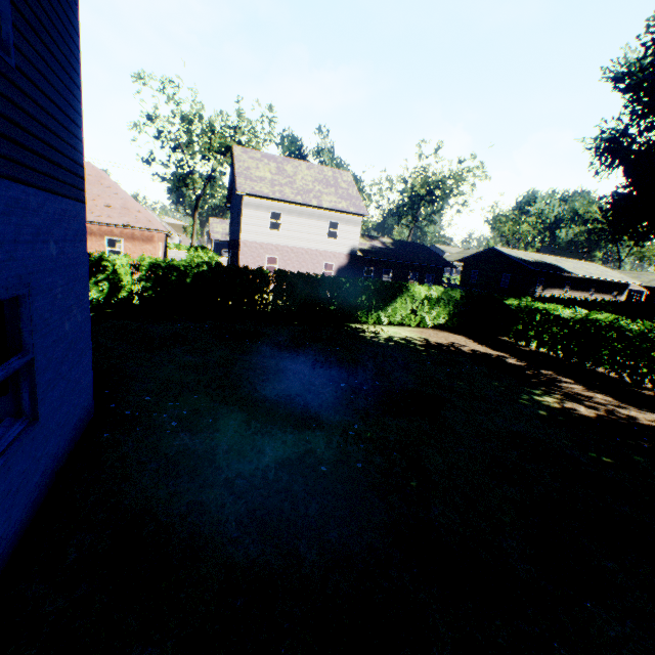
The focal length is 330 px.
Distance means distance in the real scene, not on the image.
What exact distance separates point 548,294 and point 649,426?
37.2 metres

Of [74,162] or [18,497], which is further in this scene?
[74,162]

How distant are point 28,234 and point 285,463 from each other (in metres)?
4.23

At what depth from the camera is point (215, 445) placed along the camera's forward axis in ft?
17.4

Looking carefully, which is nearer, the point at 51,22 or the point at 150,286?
the point at 51,22

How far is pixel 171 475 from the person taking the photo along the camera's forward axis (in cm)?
452

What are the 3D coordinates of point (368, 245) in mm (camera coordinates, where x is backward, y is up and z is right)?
(-31531, 7932, 3991)

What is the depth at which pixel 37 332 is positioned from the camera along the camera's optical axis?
11.7 feet

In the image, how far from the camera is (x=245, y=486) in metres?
4.48

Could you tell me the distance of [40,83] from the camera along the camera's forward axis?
11.3 feet

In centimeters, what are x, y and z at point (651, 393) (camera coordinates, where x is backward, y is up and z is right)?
(-1102, -222, 1090)

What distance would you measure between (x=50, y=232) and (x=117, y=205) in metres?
24.0

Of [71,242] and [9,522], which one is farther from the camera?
[71,242]

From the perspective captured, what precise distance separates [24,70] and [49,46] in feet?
2.80

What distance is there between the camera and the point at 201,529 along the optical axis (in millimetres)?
3730

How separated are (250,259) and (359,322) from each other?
1321 cm

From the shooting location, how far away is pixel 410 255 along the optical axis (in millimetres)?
32000

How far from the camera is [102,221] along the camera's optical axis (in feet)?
72.1

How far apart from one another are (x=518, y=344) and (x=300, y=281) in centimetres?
1133

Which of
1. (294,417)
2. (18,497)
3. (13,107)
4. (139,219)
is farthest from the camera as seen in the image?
(139,219)

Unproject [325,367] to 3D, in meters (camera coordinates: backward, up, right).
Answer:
(-9.56, -1.18, -0.04)

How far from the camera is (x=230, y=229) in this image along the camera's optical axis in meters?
33.1

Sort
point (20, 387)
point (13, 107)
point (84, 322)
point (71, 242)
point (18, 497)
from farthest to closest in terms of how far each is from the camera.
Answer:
point (84, 322)
point (71, 242)
point (20, 387)
point (18, 497)
point (13, 107)
